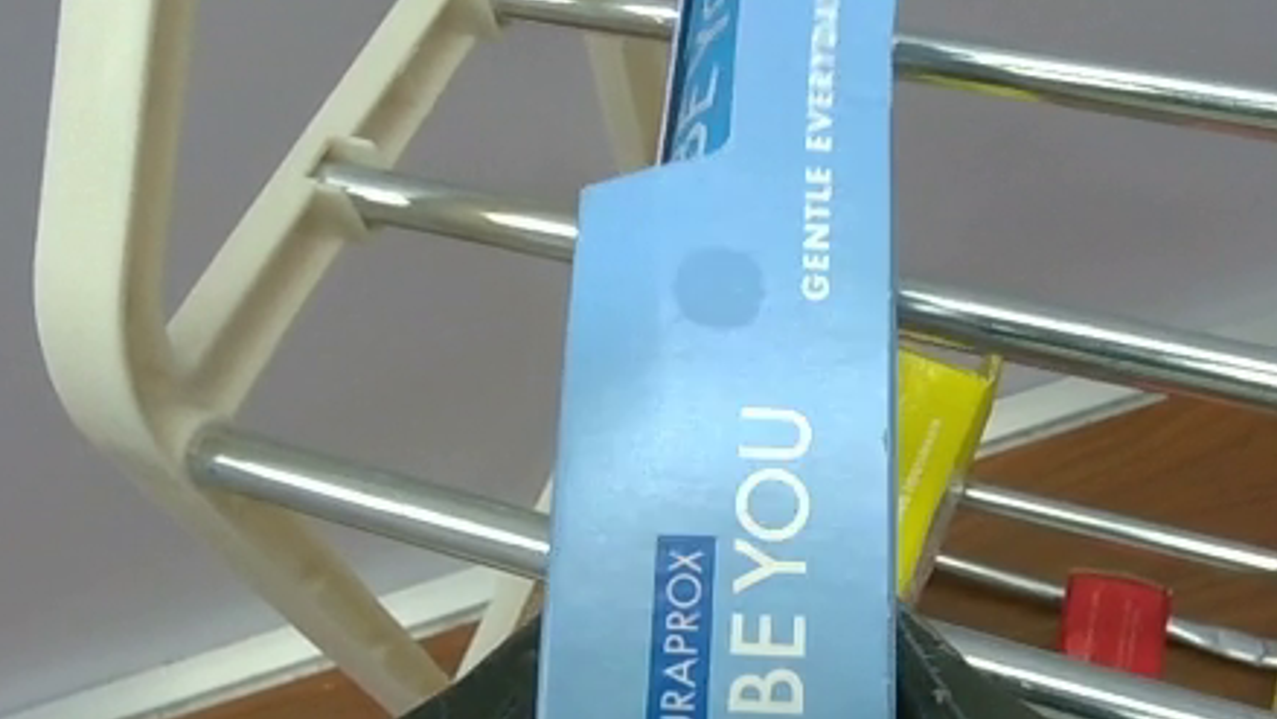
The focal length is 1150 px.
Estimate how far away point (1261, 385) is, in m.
0.168
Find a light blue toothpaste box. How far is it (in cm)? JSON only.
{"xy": [717, 665], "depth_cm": 11.4}
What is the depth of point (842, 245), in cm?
13.0
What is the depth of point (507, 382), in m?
0.471
